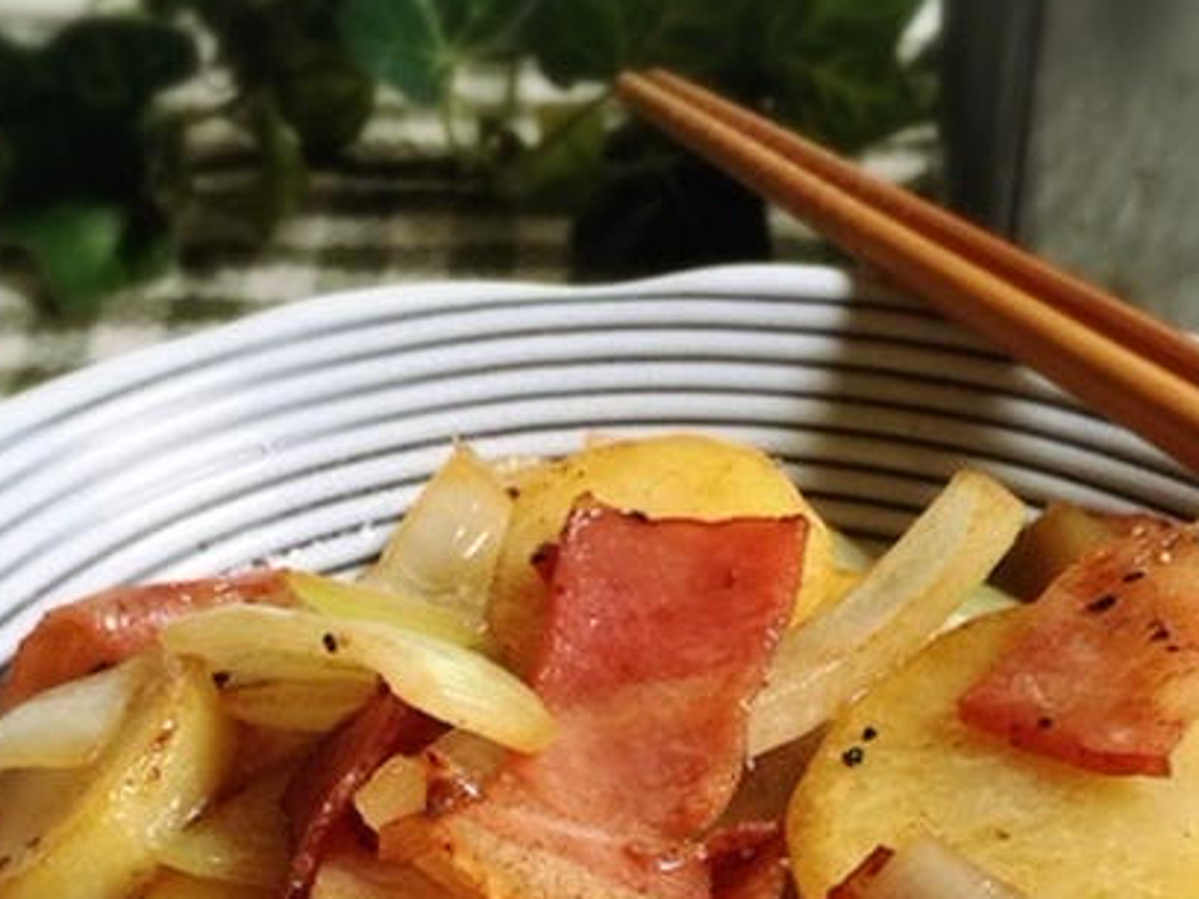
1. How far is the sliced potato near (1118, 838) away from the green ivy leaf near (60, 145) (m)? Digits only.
0.273
